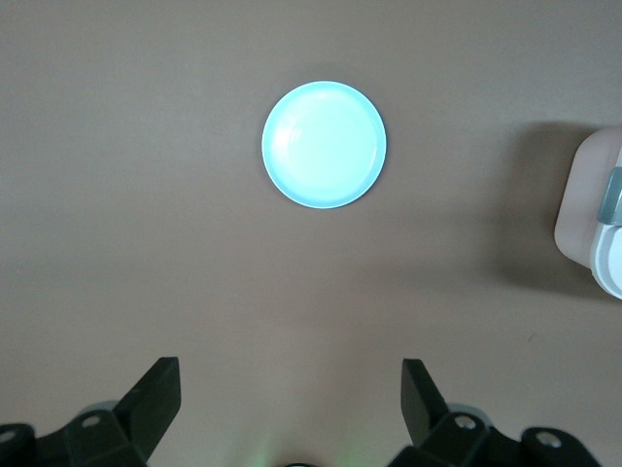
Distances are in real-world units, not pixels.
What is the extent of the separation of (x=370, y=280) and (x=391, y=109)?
0.27m

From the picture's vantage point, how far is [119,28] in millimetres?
564

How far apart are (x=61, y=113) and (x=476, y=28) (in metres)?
0.64

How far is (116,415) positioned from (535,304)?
64.4 cm

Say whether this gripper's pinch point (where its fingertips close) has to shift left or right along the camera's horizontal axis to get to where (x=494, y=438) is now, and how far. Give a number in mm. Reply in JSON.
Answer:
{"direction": "right", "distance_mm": 60}

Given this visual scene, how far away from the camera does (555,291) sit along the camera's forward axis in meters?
0.59

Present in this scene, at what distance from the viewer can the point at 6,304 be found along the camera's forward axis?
0.66m

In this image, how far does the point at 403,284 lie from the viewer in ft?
2.00

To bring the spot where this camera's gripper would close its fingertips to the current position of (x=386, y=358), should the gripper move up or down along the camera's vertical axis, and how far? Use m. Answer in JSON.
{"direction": "down", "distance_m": 0.142}

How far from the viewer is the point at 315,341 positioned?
0.64 metres

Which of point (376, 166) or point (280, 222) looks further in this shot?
point (280, 222)

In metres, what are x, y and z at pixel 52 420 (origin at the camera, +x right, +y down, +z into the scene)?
(-0.491, 0.344, 0.703)

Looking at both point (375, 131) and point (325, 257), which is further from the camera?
point (325, 257)

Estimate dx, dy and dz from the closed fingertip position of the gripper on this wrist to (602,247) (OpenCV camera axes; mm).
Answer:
(346, -51, 270)

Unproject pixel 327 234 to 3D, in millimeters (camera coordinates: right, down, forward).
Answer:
(21, -4, 603)

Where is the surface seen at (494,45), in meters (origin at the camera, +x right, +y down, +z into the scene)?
(0.258, -0.275, 0.535)

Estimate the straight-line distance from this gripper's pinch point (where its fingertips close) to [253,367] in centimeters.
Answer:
52.6

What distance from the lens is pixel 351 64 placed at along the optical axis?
0.55 m

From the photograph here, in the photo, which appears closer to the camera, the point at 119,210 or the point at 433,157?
the point at 433,157

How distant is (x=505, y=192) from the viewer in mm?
572

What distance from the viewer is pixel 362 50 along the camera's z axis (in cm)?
54.8

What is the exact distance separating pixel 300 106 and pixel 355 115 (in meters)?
0.08

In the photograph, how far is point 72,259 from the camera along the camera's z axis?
2.096 feet

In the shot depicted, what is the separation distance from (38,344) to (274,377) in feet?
1.42

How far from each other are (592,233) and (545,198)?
0.377 ft
